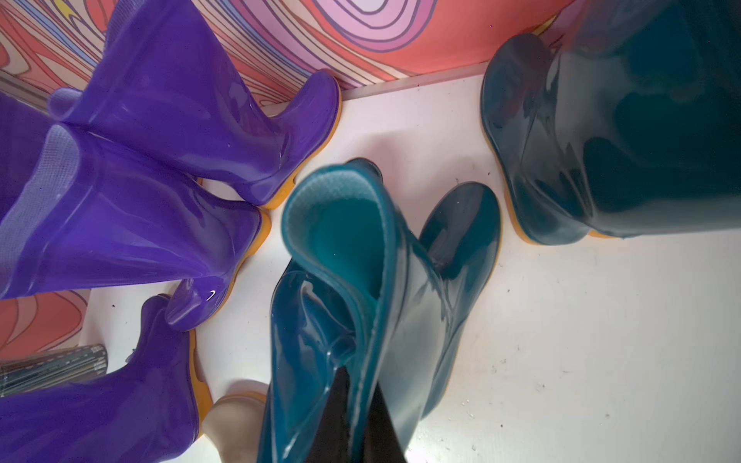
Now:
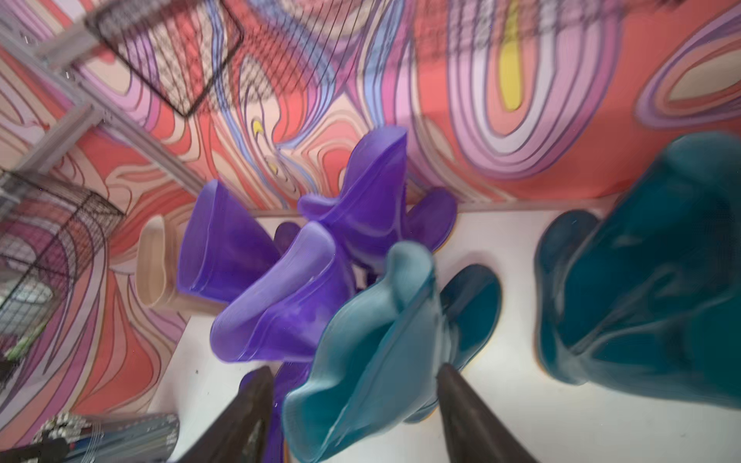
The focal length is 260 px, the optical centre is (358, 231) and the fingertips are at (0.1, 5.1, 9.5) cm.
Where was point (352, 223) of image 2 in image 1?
[134, 118]
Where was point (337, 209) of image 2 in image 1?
[84, 101]
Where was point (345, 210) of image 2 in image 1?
[105, 101]
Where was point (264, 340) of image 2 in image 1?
[42, 270]
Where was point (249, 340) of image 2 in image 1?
[14, 272]
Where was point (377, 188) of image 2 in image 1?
[156, 63]
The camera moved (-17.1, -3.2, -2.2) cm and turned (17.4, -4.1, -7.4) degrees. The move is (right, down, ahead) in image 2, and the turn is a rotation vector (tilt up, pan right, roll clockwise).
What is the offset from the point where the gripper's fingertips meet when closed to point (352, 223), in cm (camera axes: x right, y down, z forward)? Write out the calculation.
Match in image 1: (134, 118)
Lens distortion: small
Without the rotation = (134, 118) rotated by (-17.4, 4.1, 7.4) degrees = (191, 184)
Parallax in x = 191 − 352 = -161 px
Pixels from centre = 191 − 358 = -167 px
Depth = (focal length × move right − pixels from centre × move ahead) ÷ parallax = (260 × (-17.1) − (-167) × (-2.2)) ÷ (-161) = (-4446 − 367.4) ÷ (-161) = -4813.4 ÷ (-161) = 29.9 cm
Right of the camera = (x − centre x) × depth ÷ focal length = (352 − 358) × 29.9 ÷ 260 = -0.7 cm
Down from the camera = (y − centre y) × depth ÷ focal length = (223 − 231) × 29.9 ÷ 260 = -0.9 cm
From the fingertips = (right, down, depth) − fingertips = (-0.7, -0.9, 29.9) − (0.1, 5.1, 9.5) = (-0.8, -6.0, 20.4) cm
Between the fingers? no
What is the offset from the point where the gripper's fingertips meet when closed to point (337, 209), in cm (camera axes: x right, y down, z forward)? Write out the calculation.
Match in image 1: (84, 101)
Lens distortion: small
Without the rotation = (84, 101) rotated by (-17.4, 4.1, 7.4) degrees = (157, 167)
Parallax in x = 157 − 337 = -180 px
Pixels from centre = 157 − 358 = -201 px
Depth = (focal length × move right − pixels from centre × move ahead) ÷ parallax = (260 × (-17.1) − (-201) × (-2.2)) ÷ (-180) = (-4446 − 442.2) ÷ (-180) = -4888.2 ÷ (-180) = 27.2 cm
Right of the camera = (x − centre x) × depth ÷ focal length = (337 − 358) × 27.2 ÷ 260 = -2.2 cm
Down from the camera = (y − centre y) × depth ÷ focal length = (209 − 231) × 27.2 ÷ 260 = -2.3 cm
From the fingertips = (right, down, depth) − fingertips = (-2.2, -2.3, 27.2) − (0.1, 5.1, 9.5) = (-2.3, -7.4, 17.7) cm
Between the fingers? no
